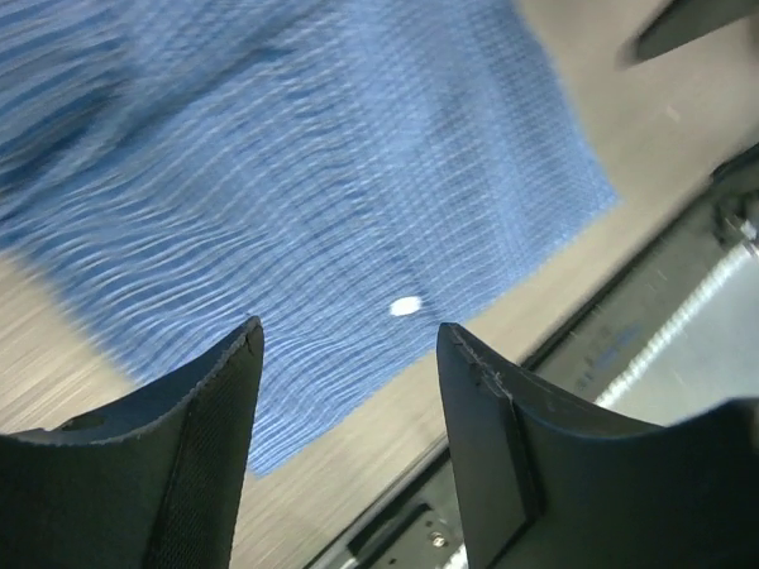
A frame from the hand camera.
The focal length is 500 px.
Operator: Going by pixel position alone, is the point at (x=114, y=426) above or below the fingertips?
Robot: below
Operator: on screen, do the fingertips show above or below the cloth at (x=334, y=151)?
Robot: below
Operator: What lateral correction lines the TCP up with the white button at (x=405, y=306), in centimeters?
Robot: 2.6 centimeters right
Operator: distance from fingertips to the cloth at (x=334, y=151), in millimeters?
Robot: 102 millimeters
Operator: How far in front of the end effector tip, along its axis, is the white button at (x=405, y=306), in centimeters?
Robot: 7.7 centimeters
